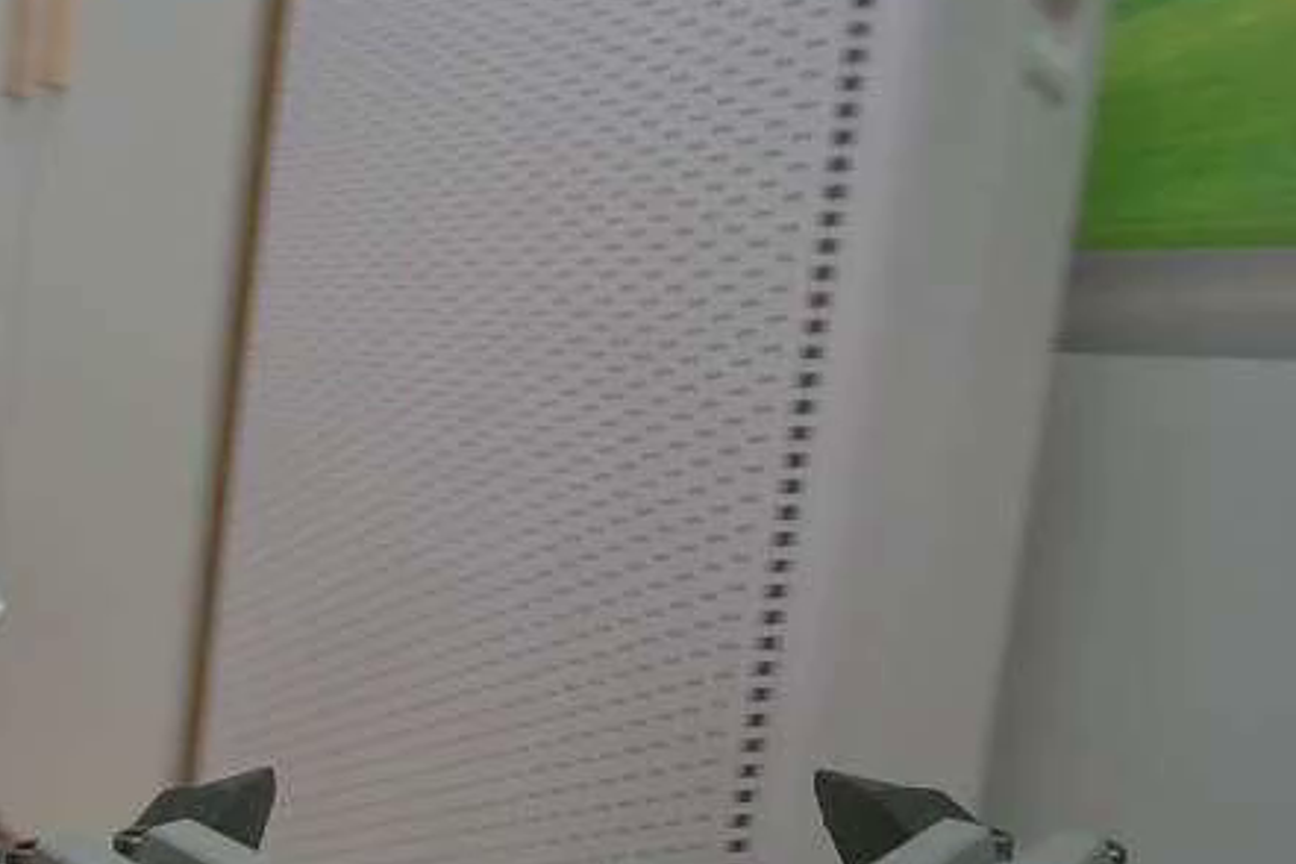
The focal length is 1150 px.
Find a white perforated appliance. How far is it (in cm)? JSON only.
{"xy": [686, 121], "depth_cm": 62.2}
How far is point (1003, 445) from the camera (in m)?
0.714
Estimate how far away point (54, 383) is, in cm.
112.0
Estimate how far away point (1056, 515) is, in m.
0.923
